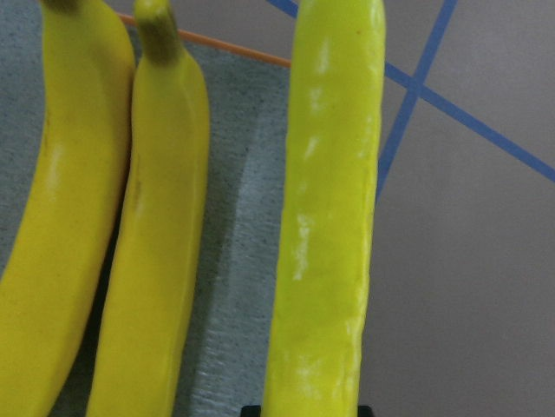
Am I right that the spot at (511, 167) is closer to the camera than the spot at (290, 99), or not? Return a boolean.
False
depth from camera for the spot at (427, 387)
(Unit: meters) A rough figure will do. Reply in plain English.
Around 0.29 meters.
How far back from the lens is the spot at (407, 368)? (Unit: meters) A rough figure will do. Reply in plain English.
The spot at (407, 368) sits about 0.29 meters away.
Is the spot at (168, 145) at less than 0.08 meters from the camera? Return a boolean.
False
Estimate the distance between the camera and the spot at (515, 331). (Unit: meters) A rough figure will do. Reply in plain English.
The depth is 0.32 meters.
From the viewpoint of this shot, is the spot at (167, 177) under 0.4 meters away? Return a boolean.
True
